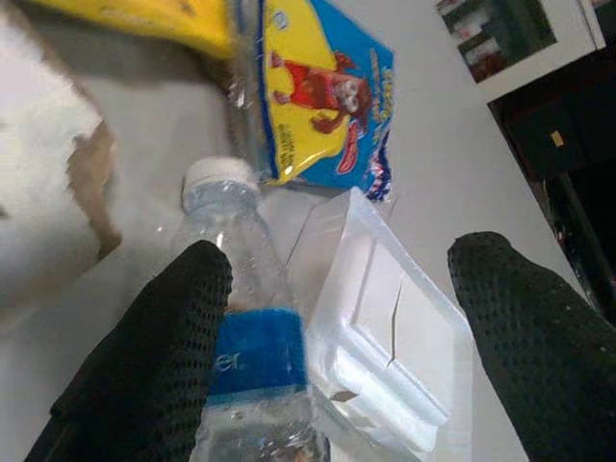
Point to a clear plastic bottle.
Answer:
(252, 355)

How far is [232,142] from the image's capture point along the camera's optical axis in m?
0.182

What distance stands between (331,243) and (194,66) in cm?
10.3

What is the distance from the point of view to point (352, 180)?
214 millimetres

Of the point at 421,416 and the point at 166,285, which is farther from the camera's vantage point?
the point at 421,416

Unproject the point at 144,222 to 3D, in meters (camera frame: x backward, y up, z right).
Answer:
(-0.144, 0.003, -0.061)

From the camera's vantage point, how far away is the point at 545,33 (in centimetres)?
88.6

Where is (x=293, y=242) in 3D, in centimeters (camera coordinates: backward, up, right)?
(-20.1, -0.6, -0.9)

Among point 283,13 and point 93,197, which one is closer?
point 93,197

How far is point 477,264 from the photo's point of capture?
8.8 cm

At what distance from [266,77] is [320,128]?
0.036 metres

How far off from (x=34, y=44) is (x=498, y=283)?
0.126 metres

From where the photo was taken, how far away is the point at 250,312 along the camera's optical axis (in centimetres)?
12.2

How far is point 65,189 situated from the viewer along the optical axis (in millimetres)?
101

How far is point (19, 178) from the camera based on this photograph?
0.094 metres

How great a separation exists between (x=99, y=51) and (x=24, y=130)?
0.062 meters

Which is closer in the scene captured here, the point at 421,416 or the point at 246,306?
the point at 246,306

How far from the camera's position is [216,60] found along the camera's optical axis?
0.175 m
